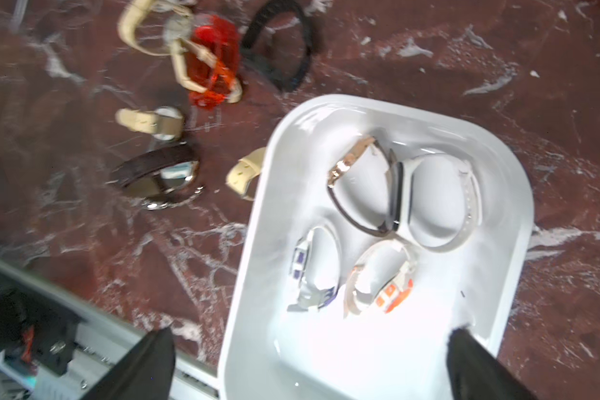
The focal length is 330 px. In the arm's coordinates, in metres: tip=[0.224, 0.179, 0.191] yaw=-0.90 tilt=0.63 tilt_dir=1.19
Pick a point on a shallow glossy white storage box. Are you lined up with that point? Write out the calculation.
Shallow glossy white storage box: pixel (329, 384)
Where the gripper would land, going straight down: (379, 245)
Offset right in the picture ≈ -0.045 m
Offset up in the picture ≈ -0.114 m
Picture right, in the arm's axes = (cos(yaw), sin(yaw)) = (cos(-0.90), sin(-0.90)) = (0.622, -0.783)
Picture up, in the arm's axes = (-sin(yaw), cos(yaw)) = (0.783, 0.622)
Move = offset right * picture right + offset up * picture up = -0.045 * (0.622, -0.783) + (-0.114) * (0.783, 0.622) = (-0.117, -0.036) m
Goal = tip + move = (0.224, 0.179) + (-0.117, -0.036) = (0.107, 0.143) m
Distance to move = sqrt((-0.117)^2 + (-0.036)^2) = 0.122 m
Lined up (within 0.02 m)? 0.122 >= 0.02, so no
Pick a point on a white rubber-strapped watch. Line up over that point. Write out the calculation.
White rubber-strapped watch: pixel (464, 169)
Where the gripper would land, going straight down: (379, 245)
Offset right in the picture ≈ 0.061 m
Offset up in the picture ≈ 0.054 m
Picture right, in the arm's axes = (cos(yaw), sin(yaw)) = (cos(-0.90), sin(-0.90)) = (0.622, -0.783)
Picture up, in the arm's axes = (-sin(yaw), cos(yaw)) = (0.783, 0.622)
Move = offset right * picture right + offset up * picture up = 0.061 * (0.622, -0.783) + 0.054 * (0.783, 0.622) = (0.080, -0.014) m
Goal = tip + move = (0.224, 0.179) + (0.080, -0.014) = (0.304, 0.165) m
Distance to move = sqrt(0.080^2 + (-0.014)^2) = 0.081 m
Lined up to begin with (within 0.02 m)? 0.081 >= 0.02, so no
